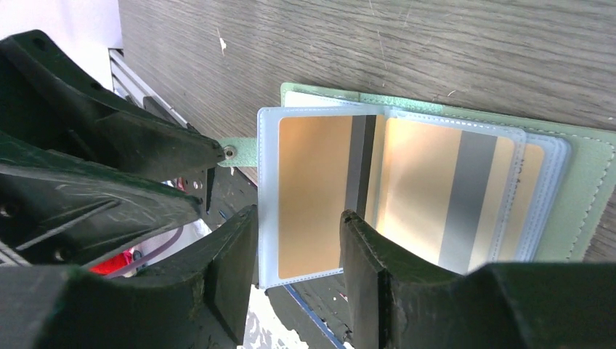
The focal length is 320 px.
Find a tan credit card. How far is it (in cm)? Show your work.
Pixel: (445, 169)
Opposite edges: (380, 186), (500, 208)
Size in pixels = sqrt((500 - 380)^2 + (208 - 186)^2) = 122 px
Physical size: about 5.6 cm
Distance from the camera = focal length * physical size / size in pixels = 320 * 5.6 / 122 = 14.7 cm
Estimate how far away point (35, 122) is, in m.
0.164
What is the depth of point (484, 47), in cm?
11.8
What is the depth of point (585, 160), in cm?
10.3
